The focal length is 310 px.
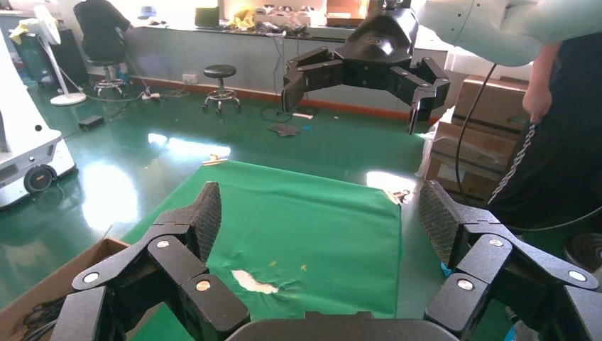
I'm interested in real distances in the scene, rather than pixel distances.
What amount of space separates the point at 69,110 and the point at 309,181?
3.285m

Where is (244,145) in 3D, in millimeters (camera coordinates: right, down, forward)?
(-482, -244, 2605)

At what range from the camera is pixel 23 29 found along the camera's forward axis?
323.1 centimetres

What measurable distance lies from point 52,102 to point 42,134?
5.512ft

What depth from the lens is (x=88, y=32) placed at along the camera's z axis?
125.87 inches

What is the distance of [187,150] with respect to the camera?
251.7 centimetres

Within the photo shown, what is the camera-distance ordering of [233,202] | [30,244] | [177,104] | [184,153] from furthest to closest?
[177,104] → [184,153] → [30,244] → [233,202]

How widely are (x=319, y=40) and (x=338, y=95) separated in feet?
2.059

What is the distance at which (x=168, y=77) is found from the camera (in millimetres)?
3731

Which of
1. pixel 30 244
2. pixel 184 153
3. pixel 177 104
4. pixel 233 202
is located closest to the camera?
pixel 233 202

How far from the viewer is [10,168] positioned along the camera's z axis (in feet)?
5.806

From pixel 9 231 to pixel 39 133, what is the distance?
0.609m

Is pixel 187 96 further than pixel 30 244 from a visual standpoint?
Yes

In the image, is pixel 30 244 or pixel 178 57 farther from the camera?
pixel 178 57

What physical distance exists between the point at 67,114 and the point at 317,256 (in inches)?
133.00

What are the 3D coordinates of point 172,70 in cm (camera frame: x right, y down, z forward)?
(-153.5, -123.3, 366.0)

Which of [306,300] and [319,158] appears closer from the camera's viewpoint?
[306,300]

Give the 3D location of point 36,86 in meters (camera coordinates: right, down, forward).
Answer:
(-3.105, -1.030, 3.582)

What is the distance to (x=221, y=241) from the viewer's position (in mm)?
690

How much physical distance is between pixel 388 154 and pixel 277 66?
1.512m

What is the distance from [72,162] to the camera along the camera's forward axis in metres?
2.174

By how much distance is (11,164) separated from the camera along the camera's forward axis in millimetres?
1749

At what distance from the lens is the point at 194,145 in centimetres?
257.9
